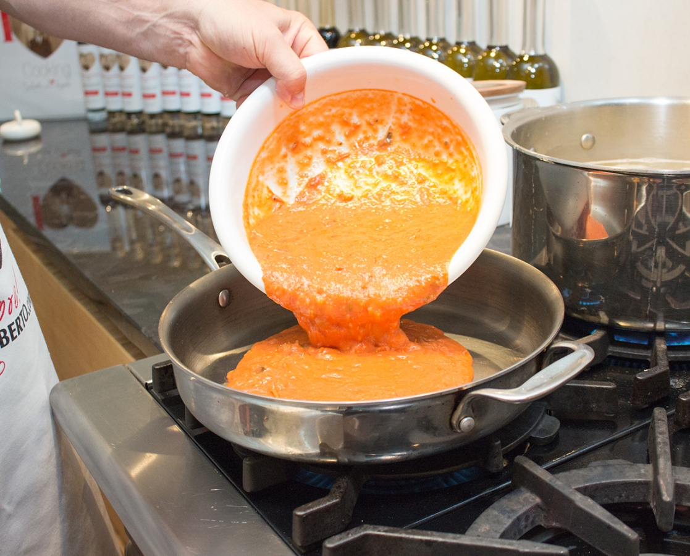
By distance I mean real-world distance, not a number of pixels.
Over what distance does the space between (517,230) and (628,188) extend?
17 centimetres

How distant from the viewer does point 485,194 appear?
69 centimetres

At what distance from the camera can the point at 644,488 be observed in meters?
0.51

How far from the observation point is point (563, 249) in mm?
738

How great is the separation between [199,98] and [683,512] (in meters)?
1.80

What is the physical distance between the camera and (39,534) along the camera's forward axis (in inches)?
31.3

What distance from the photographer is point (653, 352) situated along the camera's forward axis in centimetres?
69

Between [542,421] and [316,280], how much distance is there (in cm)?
26

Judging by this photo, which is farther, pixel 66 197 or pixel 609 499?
pixel 66 197

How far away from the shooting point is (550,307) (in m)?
0.67

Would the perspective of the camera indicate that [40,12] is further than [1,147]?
No

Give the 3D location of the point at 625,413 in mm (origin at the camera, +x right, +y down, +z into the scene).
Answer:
(273, 132, 637)

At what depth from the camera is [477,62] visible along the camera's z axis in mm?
1326

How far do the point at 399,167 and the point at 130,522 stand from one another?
484 millimetres

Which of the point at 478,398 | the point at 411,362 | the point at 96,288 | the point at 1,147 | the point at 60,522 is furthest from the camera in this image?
the point at 1,147

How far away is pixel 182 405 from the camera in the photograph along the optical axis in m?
0.69

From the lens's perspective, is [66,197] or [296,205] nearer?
[296,205]

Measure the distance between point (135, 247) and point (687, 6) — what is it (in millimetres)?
994

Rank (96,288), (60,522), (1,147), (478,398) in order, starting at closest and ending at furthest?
(478,398)
(60,522)
(96,288)
(1,147)

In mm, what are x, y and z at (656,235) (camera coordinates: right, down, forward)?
(315, -43, 662)

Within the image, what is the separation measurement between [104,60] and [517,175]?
1.80m

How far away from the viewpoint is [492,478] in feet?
1.83

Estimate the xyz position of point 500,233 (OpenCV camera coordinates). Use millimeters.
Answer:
(279, -81, 1179)
